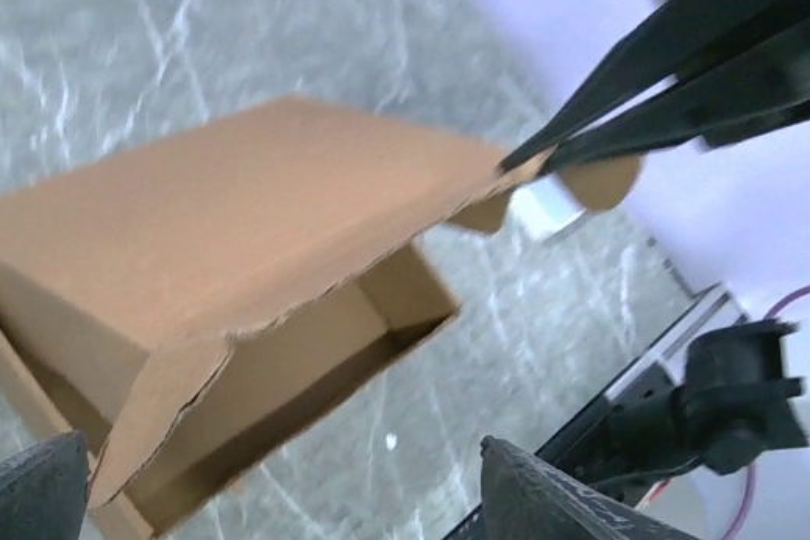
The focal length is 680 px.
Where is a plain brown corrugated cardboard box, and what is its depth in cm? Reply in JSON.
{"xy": [186, 291], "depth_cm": 24.1}
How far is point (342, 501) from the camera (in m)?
0.430
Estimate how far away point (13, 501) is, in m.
0.111
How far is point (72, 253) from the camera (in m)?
0.275
